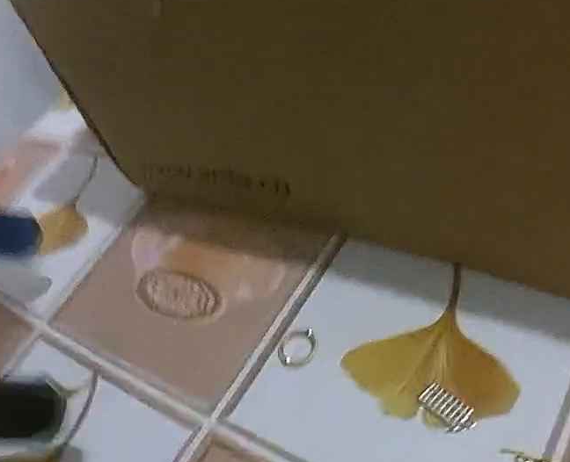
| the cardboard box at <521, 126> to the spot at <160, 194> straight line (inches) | 6.3 |
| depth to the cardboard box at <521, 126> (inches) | 4.5 |
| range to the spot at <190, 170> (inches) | 8.0 |
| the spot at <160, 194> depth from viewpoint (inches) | 9.2 |
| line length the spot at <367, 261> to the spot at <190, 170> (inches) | 3.0 |
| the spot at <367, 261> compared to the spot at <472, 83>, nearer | spot at <472, 83> |
